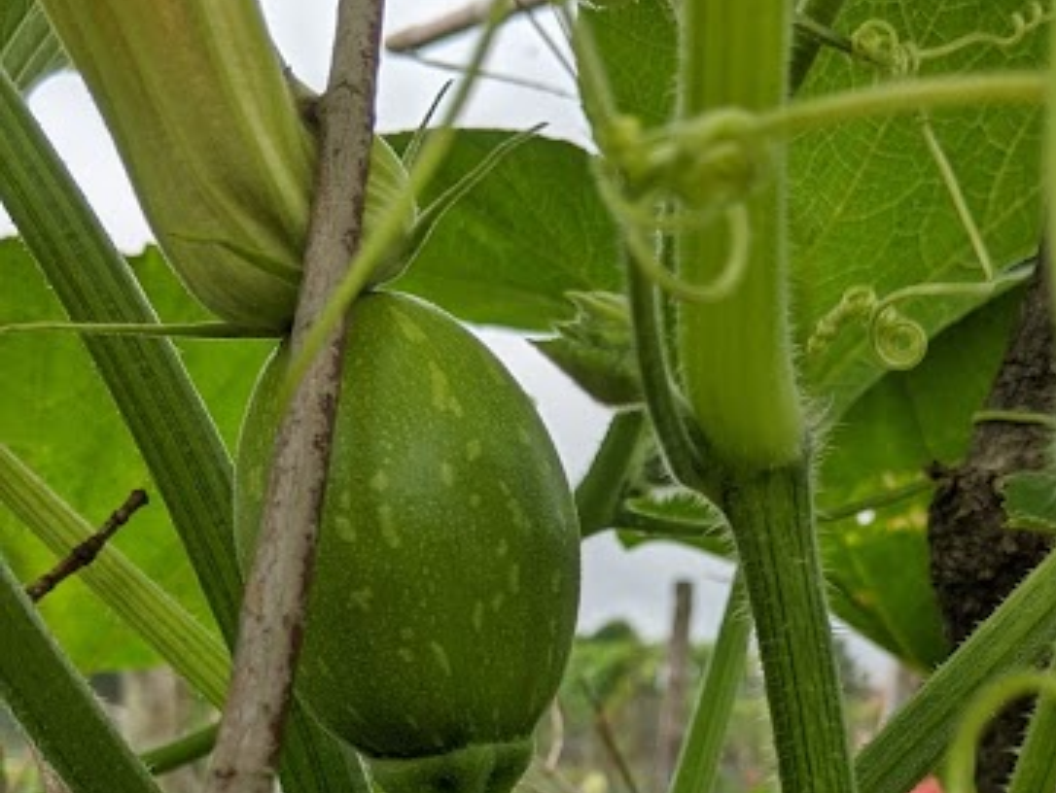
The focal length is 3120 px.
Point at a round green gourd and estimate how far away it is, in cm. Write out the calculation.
Location: (430, 537)
Edge pixels: (395, 293), (453, 747)
Apparent size = sqrt((453 - 395)^2 + (747 - 293)^2) = 458 px
True size: about 6.6 cm
Distance = focal length * true size / apparent size = 3120 * 6.6 / 458 = 45.0 cm
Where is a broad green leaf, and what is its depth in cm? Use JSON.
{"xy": [888, 161], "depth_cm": 62.5}
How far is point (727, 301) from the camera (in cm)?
37.7
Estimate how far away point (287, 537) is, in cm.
36.9
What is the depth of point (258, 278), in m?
0.430
